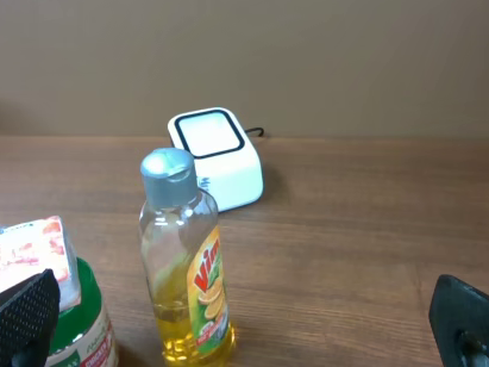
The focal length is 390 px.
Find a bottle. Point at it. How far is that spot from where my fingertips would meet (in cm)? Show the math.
Where the fingertips would meet: pixel (243, 293), depth: about 9.5 cm
Bottle: pixel (181, 252), depth: about 22.9 cm
Forward = object depth - fingertip depth = 22.9 - 9.5 = 13.4 cm
Right of the fingertips: about -3.7 cm
Down from the fingertips: about 2.5 cm
Distance = sqrt(forward^2 + right^2 + down^2) = sqrt(13.4^2 + (-3.7)^2 + 2.5^2) = 14.1 cm
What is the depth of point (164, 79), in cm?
62.8
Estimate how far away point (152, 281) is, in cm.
24.1
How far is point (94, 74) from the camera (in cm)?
64.8
